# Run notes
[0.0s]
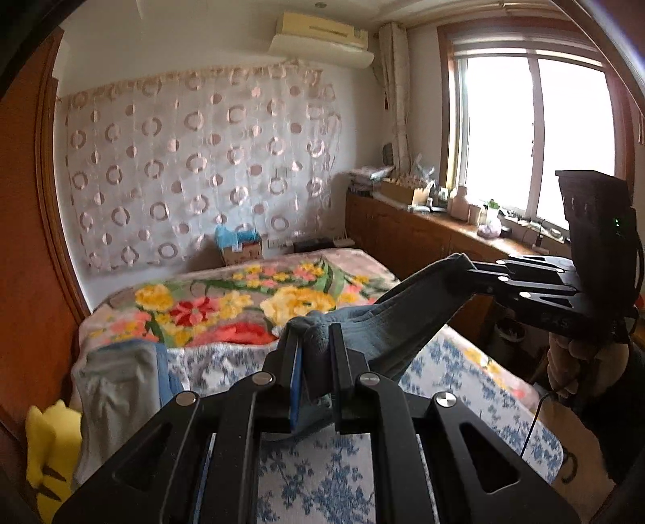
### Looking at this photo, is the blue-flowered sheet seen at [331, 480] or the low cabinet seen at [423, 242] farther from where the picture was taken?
low cabinet

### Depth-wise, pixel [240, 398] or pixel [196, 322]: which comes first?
pixel [240, 398]

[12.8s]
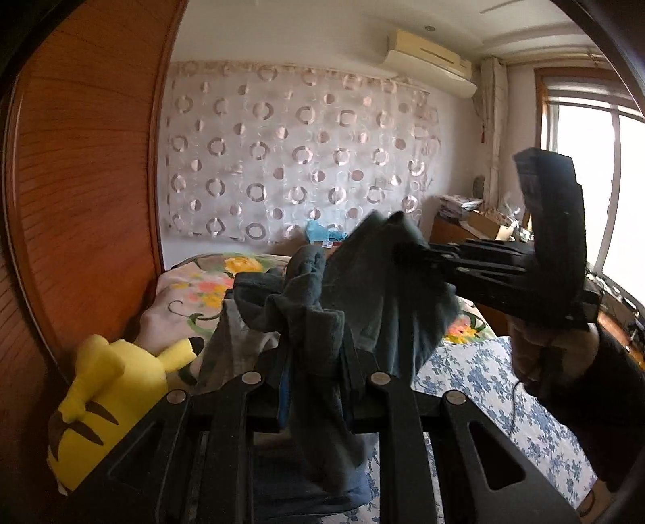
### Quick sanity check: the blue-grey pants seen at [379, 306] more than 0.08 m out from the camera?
Yes

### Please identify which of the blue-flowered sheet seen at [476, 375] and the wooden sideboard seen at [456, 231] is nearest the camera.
blue-flowered sheet

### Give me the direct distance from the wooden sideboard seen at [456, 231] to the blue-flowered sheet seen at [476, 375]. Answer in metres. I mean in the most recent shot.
1.84

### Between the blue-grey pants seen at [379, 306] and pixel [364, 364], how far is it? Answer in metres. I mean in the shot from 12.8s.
0.06

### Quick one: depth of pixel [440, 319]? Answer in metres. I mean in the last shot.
0.15

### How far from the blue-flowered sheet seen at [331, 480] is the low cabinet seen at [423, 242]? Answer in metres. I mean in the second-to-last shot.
1.58

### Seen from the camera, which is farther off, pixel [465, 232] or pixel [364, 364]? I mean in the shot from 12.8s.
pixel [465, 232]

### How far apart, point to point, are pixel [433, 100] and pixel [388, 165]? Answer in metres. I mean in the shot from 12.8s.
0.78

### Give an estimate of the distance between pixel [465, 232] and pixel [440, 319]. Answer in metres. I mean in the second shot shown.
2.00

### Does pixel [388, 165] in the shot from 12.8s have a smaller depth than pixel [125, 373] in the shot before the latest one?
No

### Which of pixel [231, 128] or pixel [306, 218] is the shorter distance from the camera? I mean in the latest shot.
pixel [231, 128]

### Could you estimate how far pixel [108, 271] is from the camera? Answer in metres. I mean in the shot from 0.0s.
1.52

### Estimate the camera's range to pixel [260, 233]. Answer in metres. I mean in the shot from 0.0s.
2.03

